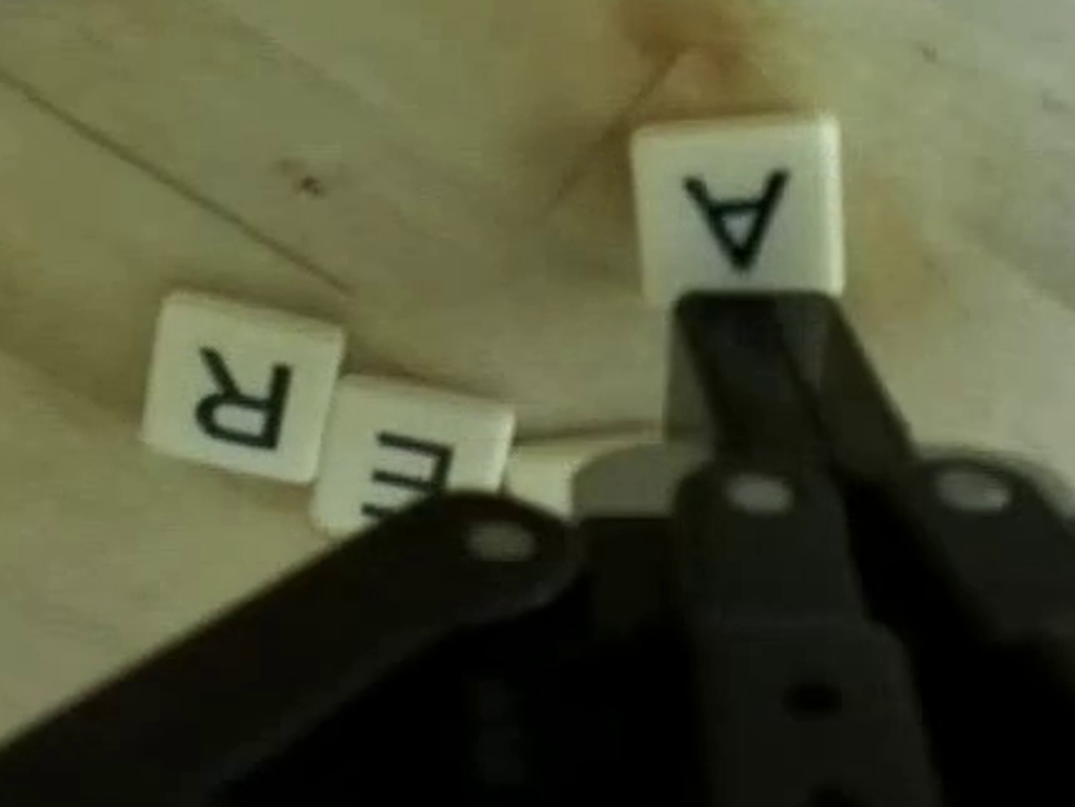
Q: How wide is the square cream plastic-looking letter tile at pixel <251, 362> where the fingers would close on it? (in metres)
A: Around 0.019 metres across.
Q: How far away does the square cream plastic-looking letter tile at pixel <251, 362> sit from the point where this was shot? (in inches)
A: That's 7.4 inches.
